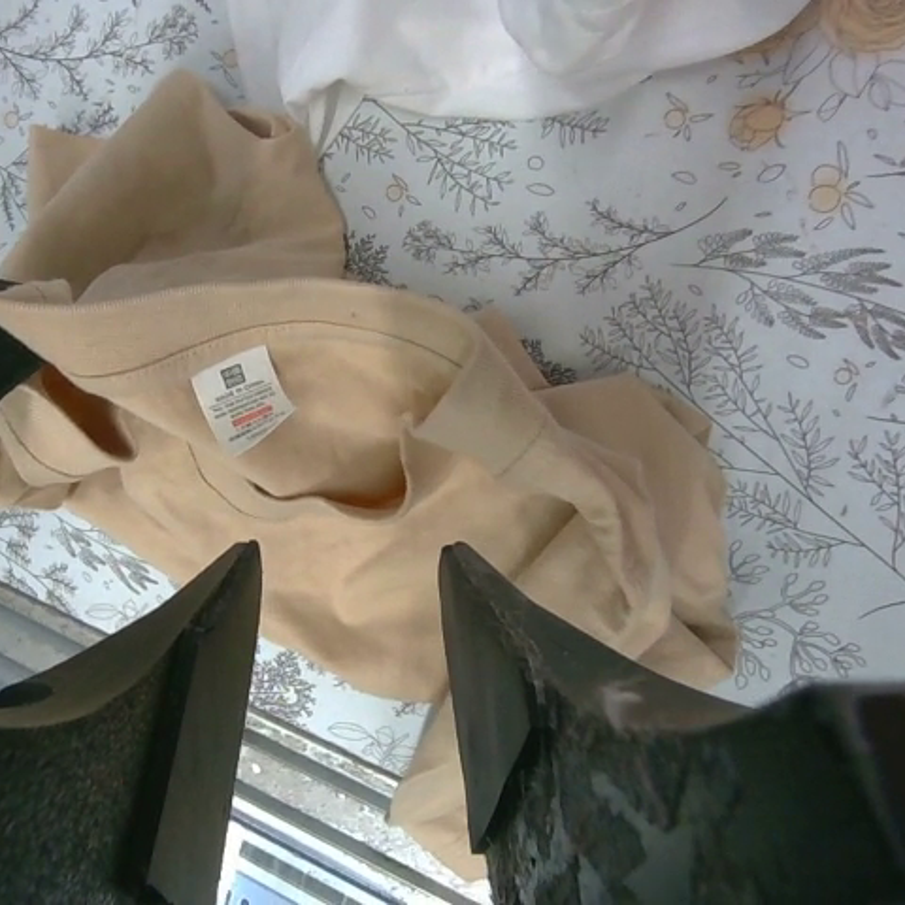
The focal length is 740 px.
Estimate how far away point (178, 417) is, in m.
0.213
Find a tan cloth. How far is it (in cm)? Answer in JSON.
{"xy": [189, 227], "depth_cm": 34.7}
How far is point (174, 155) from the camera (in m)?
0.331
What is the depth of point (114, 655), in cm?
8.9
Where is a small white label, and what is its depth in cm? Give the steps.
Location: (240, 394)
Endpoints: (206, 419), (279, 385)
Size in the image = √((279 − 206)² + (419 − 385)²) = 81 px
True size ≈ 2.4 cm
Depth = focal length × true size / size in the image = 740 × 2.4 / 81 = 21.9 cm
